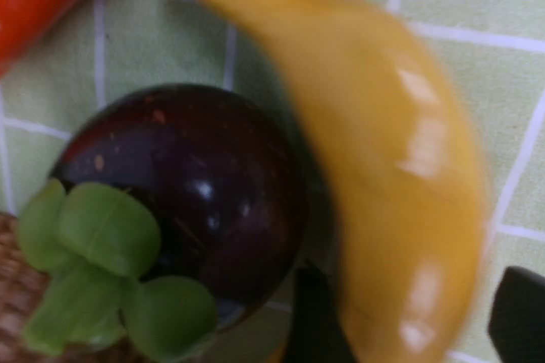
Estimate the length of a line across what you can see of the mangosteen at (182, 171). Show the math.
Physical size ~ 5.5 cm
Opposite edges: (116, 102), (284, 277)
Size in the image = sqrt((284 - 116)**2 + (277 - 102)**2) = 243 px
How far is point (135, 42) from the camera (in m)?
0.13
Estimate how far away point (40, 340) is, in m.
0.08
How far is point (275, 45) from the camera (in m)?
0.09
